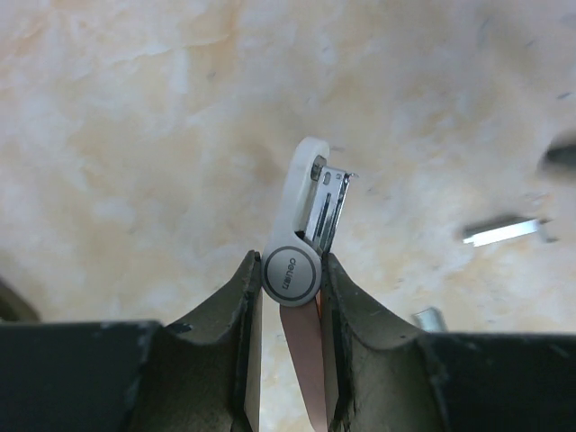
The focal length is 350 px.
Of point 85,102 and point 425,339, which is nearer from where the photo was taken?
point 425,339

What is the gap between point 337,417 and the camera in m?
0.085

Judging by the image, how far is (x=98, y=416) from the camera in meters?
0.030

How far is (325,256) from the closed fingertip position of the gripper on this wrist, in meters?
0.017

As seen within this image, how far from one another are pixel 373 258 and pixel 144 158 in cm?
14.5

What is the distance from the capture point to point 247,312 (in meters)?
0.087

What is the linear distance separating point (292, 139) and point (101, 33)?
12.3cm

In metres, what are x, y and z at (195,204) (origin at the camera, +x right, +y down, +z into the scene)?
(-0.056, -0.007, 0.204)

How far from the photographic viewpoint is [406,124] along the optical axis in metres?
0.200

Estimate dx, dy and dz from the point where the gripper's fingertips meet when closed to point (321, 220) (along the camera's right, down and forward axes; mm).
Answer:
(10, -17, -11)

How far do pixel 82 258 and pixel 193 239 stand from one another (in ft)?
0.222

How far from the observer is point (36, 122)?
0.201 metres

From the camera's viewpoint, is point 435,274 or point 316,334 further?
point 435,274

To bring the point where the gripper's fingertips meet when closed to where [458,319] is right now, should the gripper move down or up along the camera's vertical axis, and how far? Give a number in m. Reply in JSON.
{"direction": "down", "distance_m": 0.042}

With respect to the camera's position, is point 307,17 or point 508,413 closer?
point 508,413

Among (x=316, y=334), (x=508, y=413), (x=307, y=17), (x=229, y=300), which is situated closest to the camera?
(x=508, y=413)

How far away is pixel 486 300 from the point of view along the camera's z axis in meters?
0.208

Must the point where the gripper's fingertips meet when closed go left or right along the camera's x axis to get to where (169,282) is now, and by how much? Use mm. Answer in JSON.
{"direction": "left", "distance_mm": 74}

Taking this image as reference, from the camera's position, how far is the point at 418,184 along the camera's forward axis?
202mm

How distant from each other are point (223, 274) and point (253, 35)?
138 millimetres

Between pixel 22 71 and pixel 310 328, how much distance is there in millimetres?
214

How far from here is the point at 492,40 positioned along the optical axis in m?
0.196

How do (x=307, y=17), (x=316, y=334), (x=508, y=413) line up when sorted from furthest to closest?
(x=307, y=17) > (x=316, y=334) > (x=508, y=413)

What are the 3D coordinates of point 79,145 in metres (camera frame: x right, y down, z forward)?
(-0.123, -0.041, 0.202)

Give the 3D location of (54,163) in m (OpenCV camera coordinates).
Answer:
(-0.139, -0.031, 0.203)

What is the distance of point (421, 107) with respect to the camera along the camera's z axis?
199 millimetres
